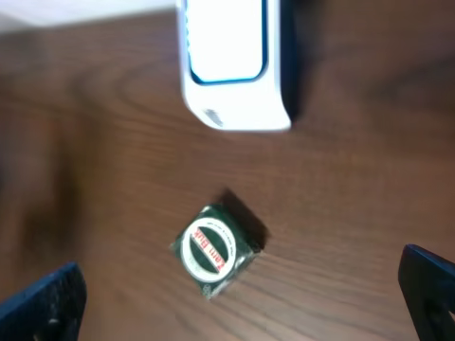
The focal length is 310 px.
Q1. In image terms, is the green Zam-Buk box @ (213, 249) left of the end effector? Return a boolean.
A1. True

Q2. Still short of the green Zam-Buk box after the jaws advance 10 cm straight ahead? Return a boolean.
A2. True

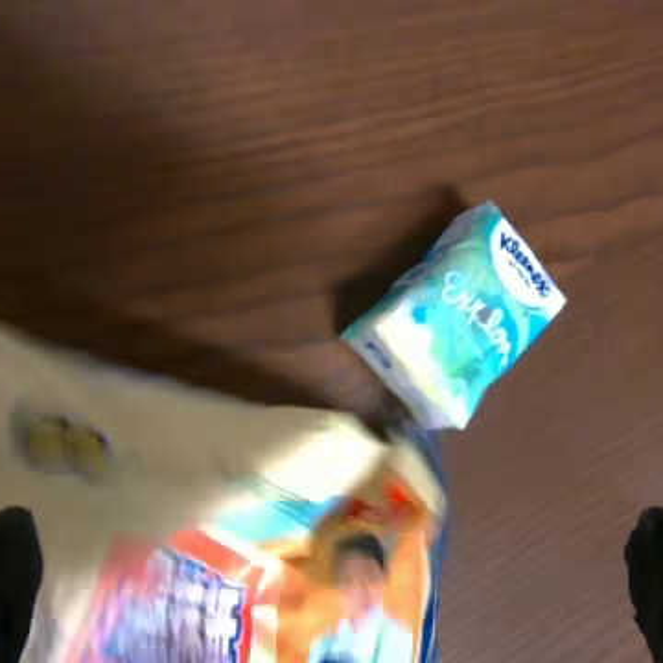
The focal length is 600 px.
Q3. In image terms, is the teal Kleenex pack left of the end effector? Return a boolean.
A3. False

Q4. Still short of the teal Kleenex pack after the jaws advance 5.6 cm straight ahead? Return a boolean.
A4. True

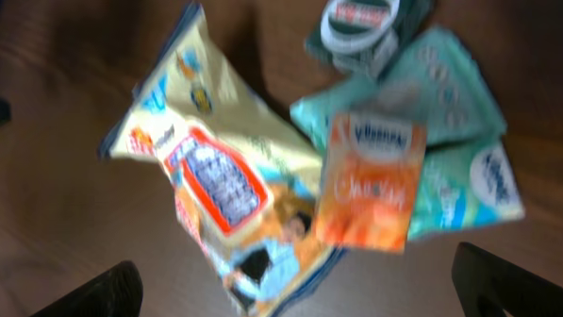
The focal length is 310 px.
Q5. In image terms, is the snack bag @ (377, 145) left of the end effector? Return a boolean.
A5. False

Q6. Still short of the snack bag @ (377, 145) after the jaws advance 14 cm straight ahead? Return a boolean.
A6. False

